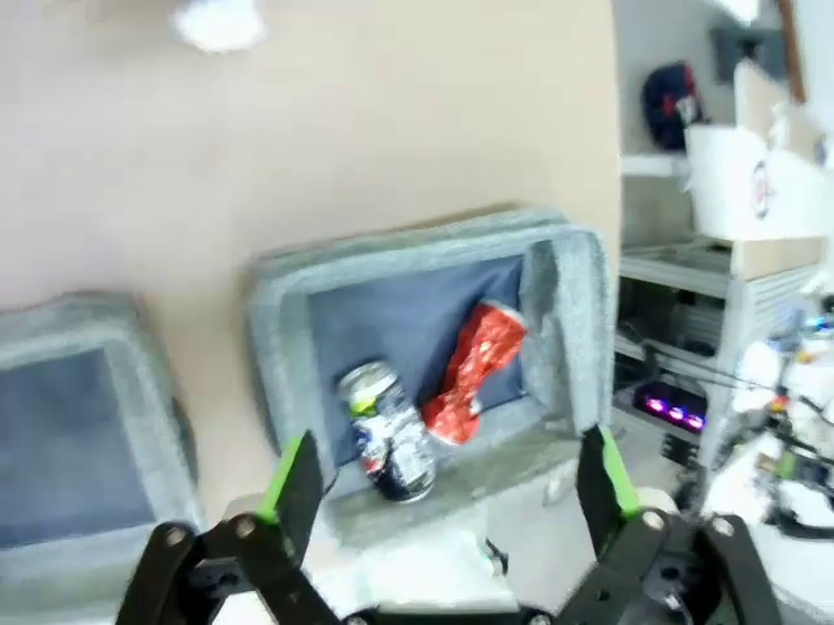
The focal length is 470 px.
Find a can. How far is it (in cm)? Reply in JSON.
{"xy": [388, 430], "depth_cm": 36.5}
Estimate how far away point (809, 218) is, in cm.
143.6
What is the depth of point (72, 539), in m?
0.286
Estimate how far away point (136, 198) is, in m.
0.270
